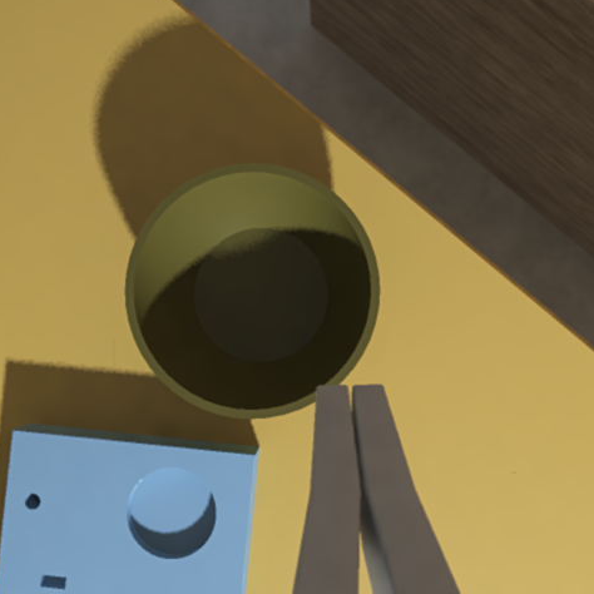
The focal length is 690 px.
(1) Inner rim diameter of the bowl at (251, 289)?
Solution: 9 centimeters.
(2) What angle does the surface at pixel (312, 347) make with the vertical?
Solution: 39 deg.
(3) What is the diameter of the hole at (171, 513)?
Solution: 4 centimeters.
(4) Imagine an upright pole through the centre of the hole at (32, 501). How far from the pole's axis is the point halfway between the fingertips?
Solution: 13 centimeters.
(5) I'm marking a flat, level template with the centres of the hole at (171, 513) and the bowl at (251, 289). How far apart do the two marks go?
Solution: 9 centimeters.
